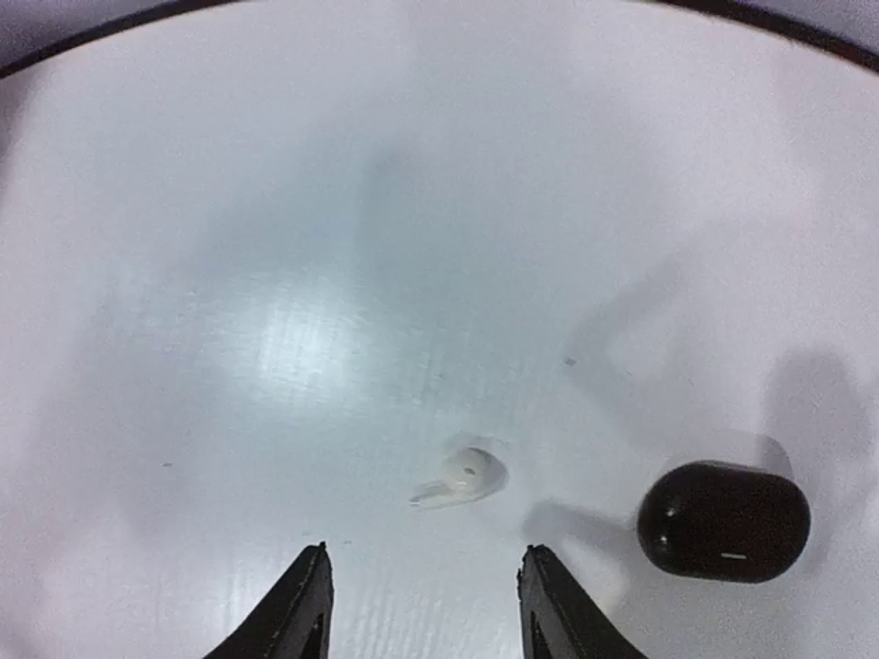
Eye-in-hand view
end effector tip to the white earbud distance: 7.6 cm
